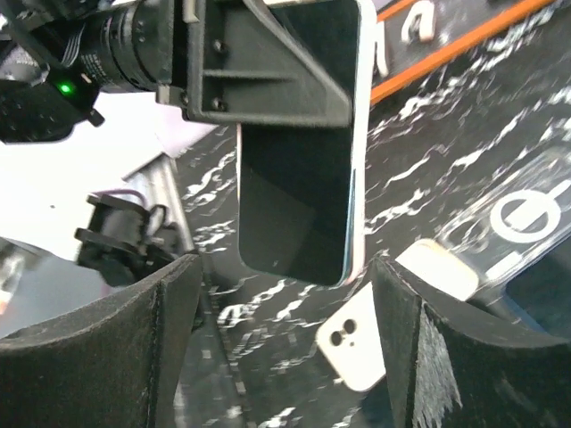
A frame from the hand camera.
1. Camera distance of the spot at (96, 347)?
Approx. 76 mm.
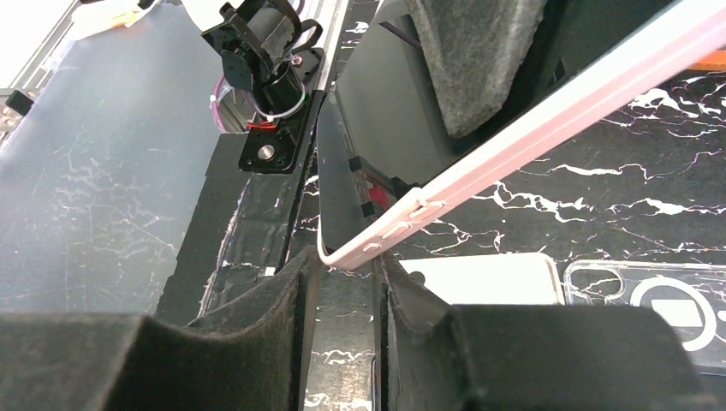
2. Camera distance of the spot at (95, 328)?
Approx. 33 mm.
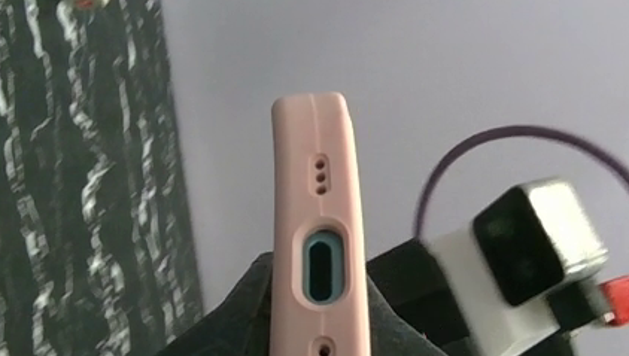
3. Camera distance of the spot at (49, 54)?
Approx. 494 mm.
